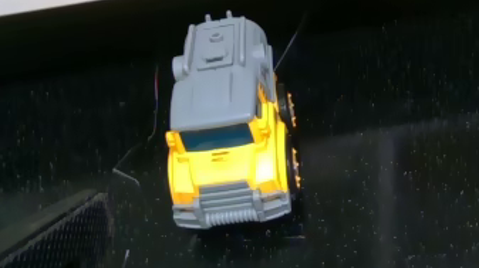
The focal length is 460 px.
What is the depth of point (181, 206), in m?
0.218
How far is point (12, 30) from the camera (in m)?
0.413
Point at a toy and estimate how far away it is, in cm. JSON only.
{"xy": [232, 158], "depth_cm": 21.3}
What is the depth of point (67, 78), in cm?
35.3
